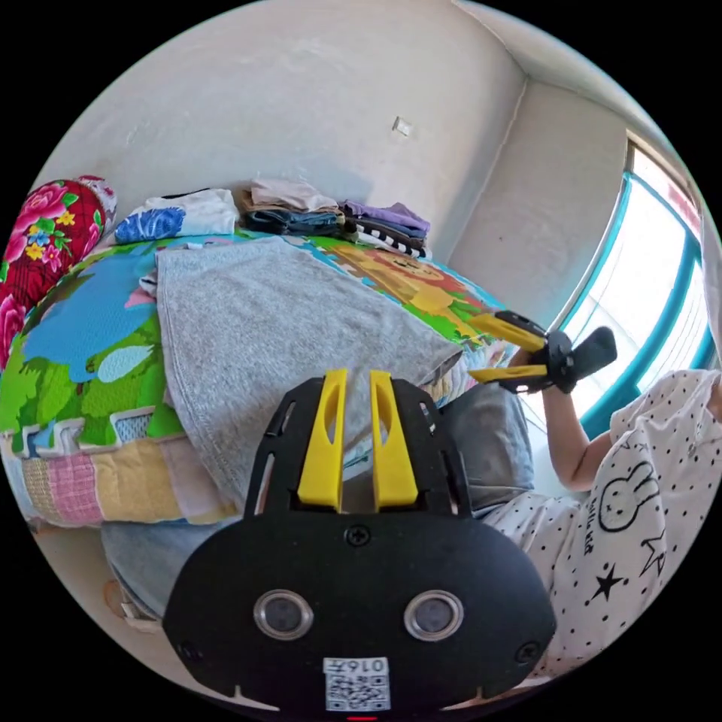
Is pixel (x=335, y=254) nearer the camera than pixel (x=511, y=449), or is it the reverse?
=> pixel (x=511, y=449)
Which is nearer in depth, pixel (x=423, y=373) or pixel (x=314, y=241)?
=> pixel (x=423, y=373)
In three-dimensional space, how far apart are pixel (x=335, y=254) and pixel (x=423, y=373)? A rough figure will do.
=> 45 centimeters
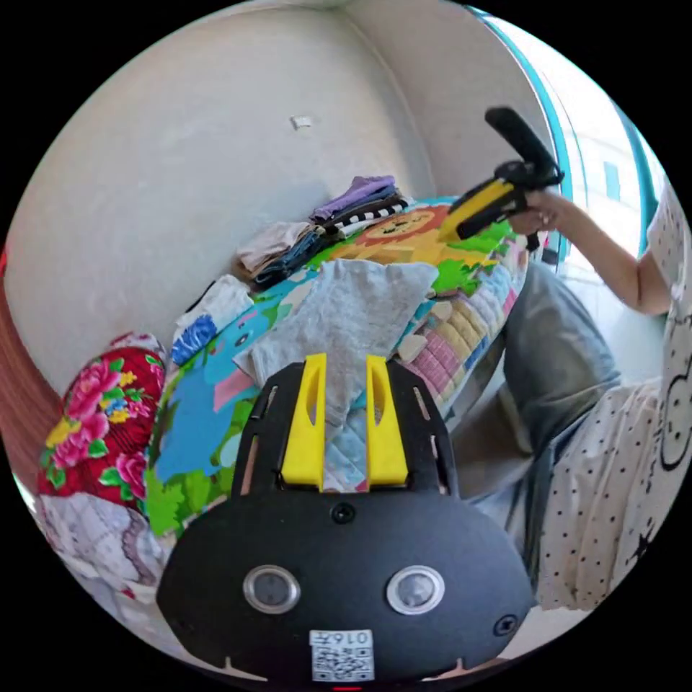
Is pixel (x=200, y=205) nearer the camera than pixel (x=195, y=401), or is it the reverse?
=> pixel (x=195, y=401)
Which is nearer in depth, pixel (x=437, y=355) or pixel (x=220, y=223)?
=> pixel (x=437, y=355)
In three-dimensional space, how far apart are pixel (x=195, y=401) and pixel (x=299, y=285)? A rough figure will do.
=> 43 centimeters
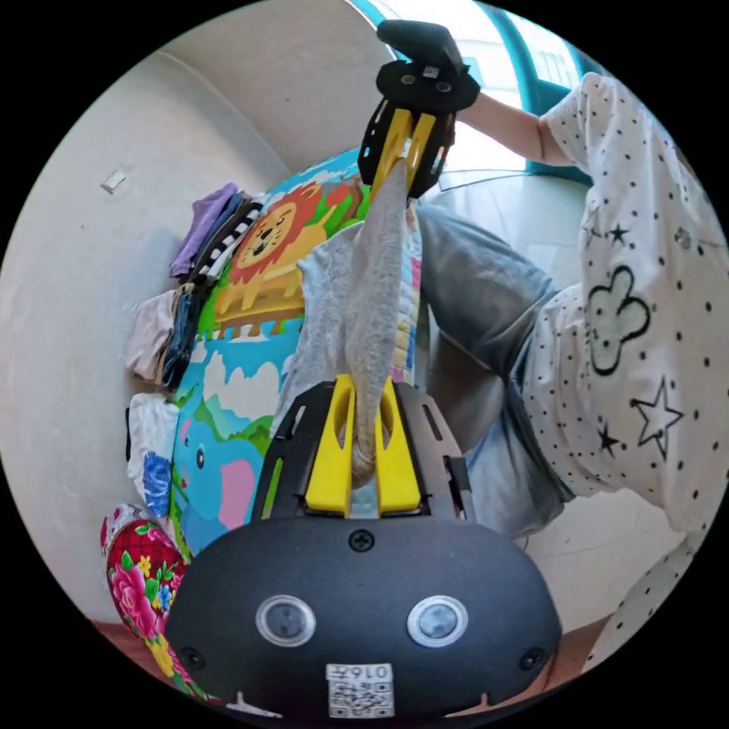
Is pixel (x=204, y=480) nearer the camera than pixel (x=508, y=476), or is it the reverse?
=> pixel (x=508, y=476)
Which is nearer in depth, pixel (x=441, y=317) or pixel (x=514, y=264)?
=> pixel (x=514, y=264)
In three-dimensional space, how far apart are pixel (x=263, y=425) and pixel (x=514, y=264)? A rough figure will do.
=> 58 centimeters
